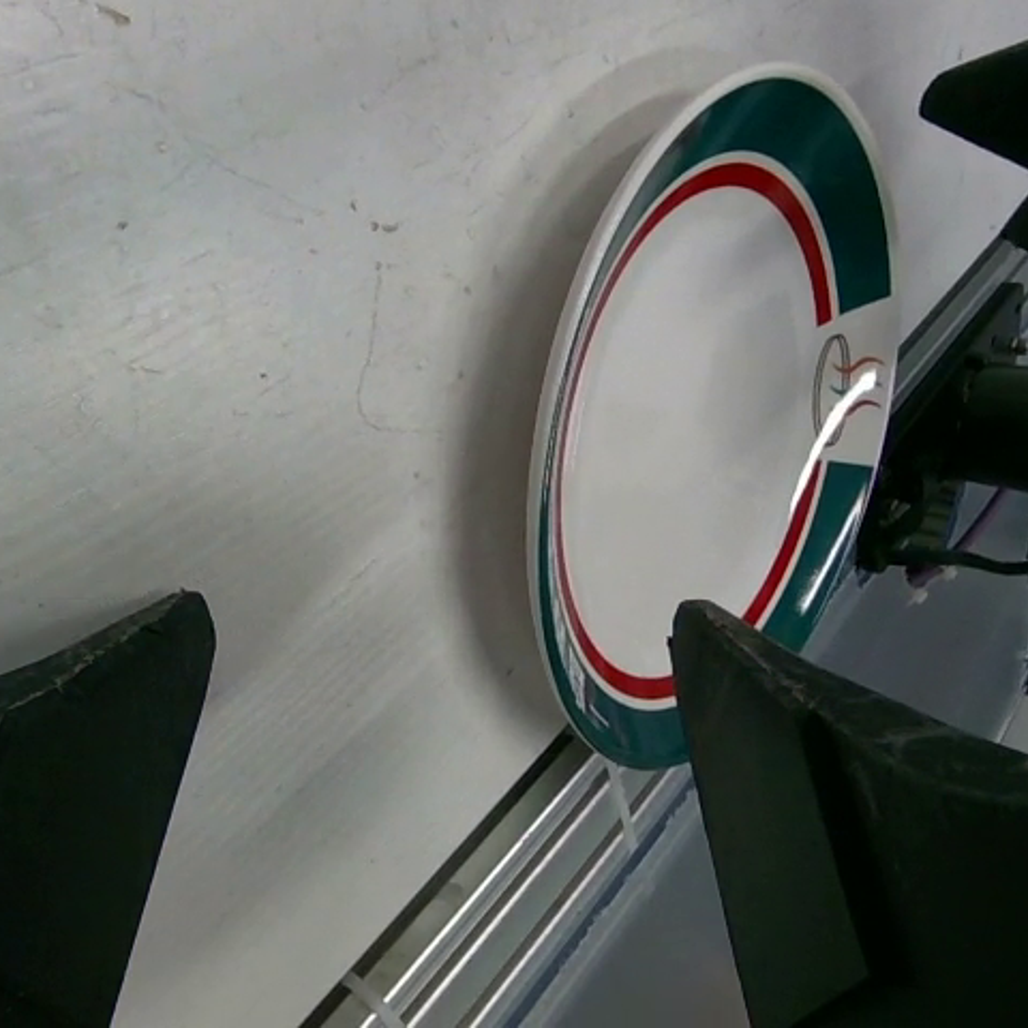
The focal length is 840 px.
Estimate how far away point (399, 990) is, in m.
0.23
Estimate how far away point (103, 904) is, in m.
0.11
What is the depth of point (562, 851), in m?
0.27
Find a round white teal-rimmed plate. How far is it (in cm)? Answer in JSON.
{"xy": [714, 418], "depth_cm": 26.1}
